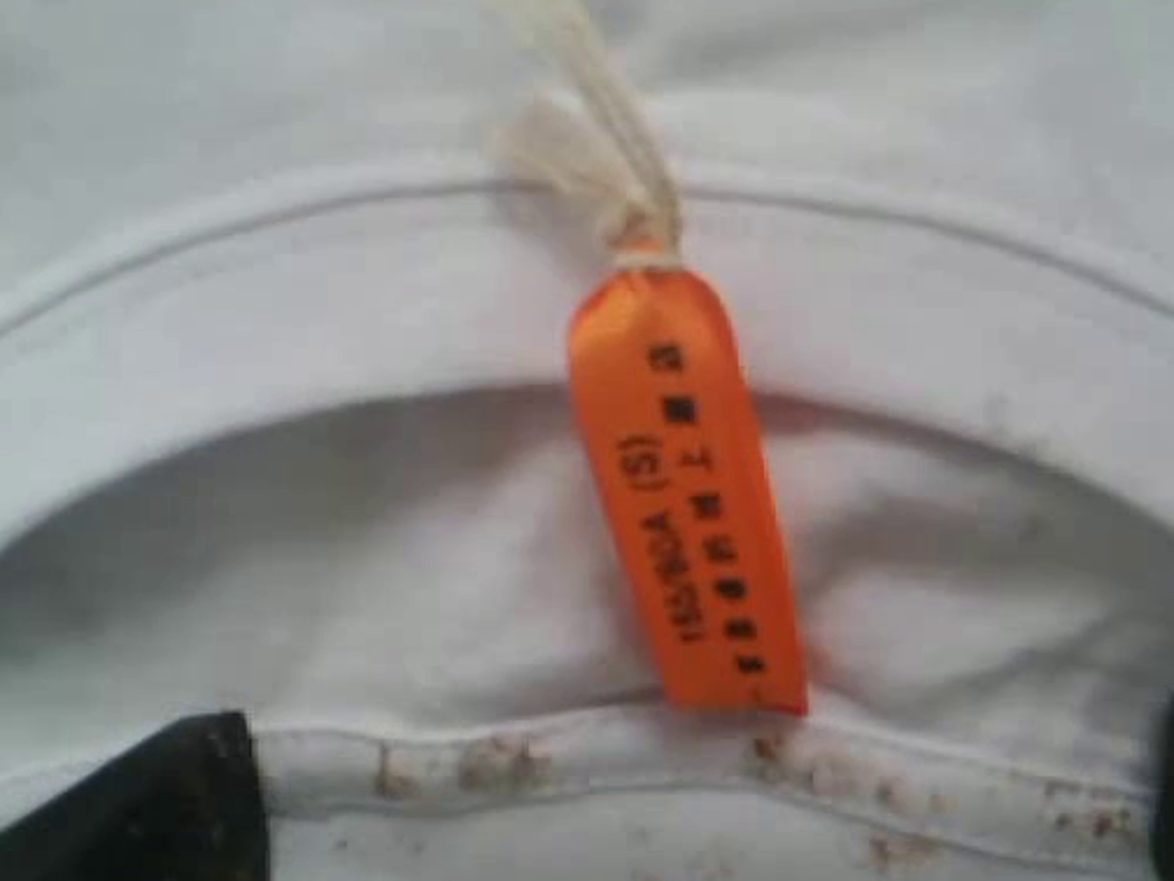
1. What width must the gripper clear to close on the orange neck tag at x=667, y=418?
Edge to edge, the orange neck tag at x=667, y=418 spans 1.5 cm.
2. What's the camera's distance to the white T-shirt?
The depth of the white T-shirt is 10.2 cm.
